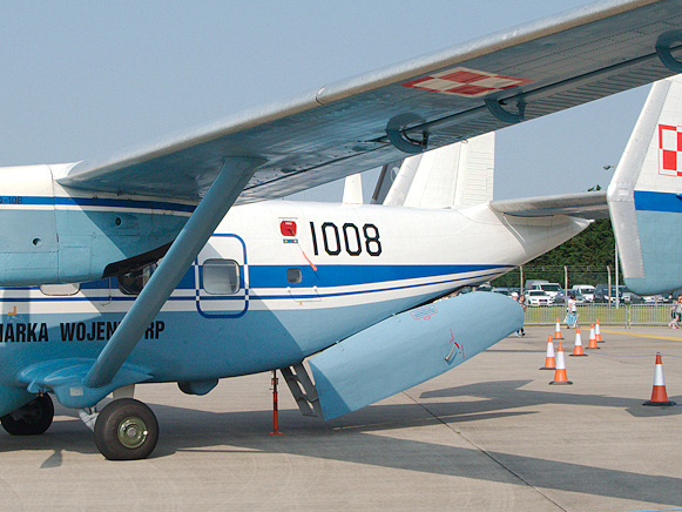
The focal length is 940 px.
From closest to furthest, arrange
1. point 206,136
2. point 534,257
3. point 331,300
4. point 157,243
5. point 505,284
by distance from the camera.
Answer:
point 206,136 < point 157,243 < point 331,300 < point 534,257 < point 505,284

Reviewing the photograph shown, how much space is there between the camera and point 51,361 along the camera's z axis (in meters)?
10.6

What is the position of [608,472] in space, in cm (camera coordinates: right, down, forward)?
(266, 217, 967)

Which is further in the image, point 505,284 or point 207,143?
point 505,284

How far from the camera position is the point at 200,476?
9415mm

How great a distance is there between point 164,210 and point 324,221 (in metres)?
3.03

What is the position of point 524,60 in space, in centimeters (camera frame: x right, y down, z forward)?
(138, -149, 733)

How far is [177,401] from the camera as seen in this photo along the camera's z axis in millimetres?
16676

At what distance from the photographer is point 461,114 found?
28.6ft

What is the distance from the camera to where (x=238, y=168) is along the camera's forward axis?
9.26 meters

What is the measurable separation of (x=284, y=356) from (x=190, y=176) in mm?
3329

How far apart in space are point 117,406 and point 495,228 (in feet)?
21.1

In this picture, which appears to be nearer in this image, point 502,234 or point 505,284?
point 502,234

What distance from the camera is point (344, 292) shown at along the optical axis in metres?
12.7

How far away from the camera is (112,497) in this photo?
8326 millimetres

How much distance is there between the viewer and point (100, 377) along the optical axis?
10185 millimetres

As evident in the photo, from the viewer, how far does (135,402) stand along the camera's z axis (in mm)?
10381

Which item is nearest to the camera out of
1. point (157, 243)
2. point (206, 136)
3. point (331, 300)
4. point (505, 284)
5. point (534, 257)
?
point (206, 136)

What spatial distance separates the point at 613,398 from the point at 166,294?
370 inches

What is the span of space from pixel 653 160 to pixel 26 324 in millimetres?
7612

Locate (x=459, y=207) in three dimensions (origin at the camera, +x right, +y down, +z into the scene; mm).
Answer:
(1837, -763, 14970)

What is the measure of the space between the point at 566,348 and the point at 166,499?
76.9 ft

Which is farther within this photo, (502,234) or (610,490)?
(502,234)
